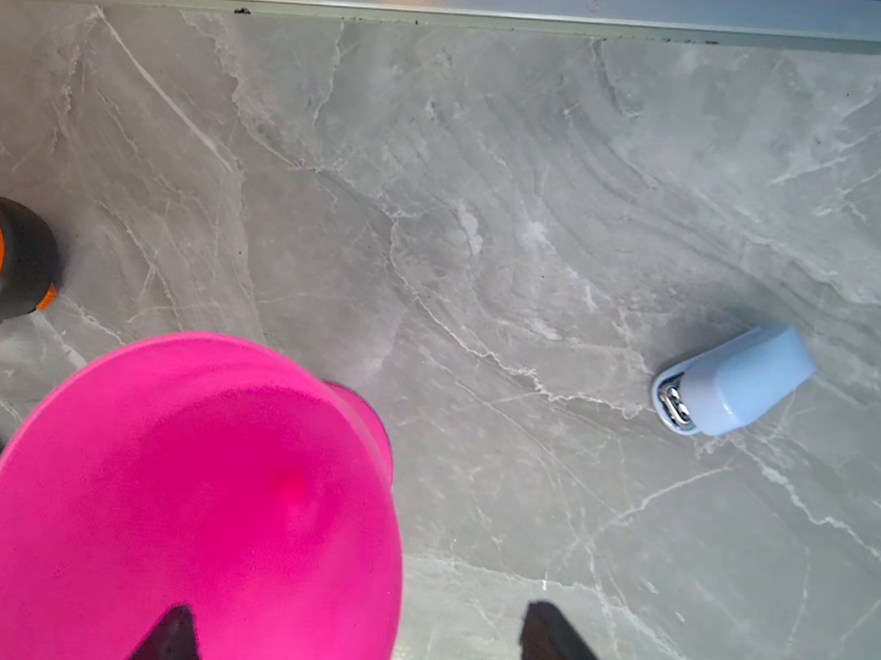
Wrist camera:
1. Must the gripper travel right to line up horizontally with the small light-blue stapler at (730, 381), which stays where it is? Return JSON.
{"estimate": true}
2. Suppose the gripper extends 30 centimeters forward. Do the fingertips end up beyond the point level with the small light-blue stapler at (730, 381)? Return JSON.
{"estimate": true}
